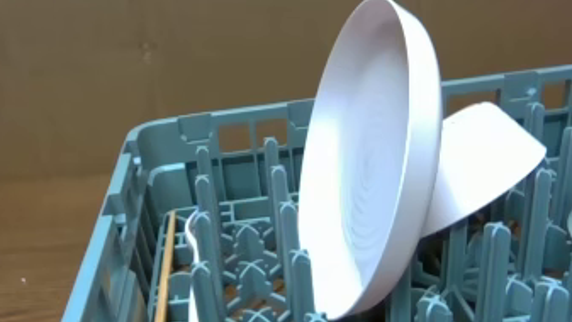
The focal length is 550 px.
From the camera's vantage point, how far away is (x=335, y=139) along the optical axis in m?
0.387

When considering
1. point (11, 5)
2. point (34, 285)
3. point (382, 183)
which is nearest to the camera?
point (382, 183)

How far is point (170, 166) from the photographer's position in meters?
0.473

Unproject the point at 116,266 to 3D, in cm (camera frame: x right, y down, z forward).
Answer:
(-9.9, 6.2, 31.2)

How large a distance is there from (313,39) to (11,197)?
370mm

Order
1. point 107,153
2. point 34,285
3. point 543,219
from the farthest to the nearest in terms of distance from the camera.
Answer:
1. point 107,153
2. point 34,285
3. point 543,219

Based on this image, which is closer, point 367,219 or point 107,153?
point 367,219

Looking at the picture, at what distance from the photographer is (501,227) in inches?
11.21

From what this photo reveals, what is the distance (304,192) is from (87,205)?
0.899 ft

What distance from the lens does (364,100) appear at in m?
0.364

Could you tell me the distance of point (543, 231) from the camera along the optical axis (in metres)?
0.354

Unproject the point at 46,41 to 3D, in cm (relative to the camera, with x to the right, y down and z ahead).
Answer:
(-25.4, -12.7, 56.7)

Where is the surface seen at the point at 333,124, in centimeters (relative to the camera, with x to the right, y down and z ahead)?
(3.2, -2.5, 39.0)

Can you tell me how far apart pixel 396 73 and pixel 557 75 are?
21.3 centimetres

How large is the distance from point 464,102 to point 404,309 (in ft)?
0.788

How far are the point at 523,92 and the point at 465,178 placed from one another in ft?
0.622

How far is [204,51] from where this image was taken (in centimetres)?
57.4

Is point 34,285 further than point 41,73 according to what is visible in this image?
No

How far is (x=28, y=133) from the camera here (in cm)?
61.1

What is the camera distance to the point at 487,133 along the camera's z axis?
0.349 metres

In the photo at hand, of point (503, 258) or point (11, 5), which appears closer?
point (503, 258)

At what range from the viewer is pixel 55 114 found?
0.602 metres

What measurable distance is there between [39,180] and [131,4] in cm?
23.5
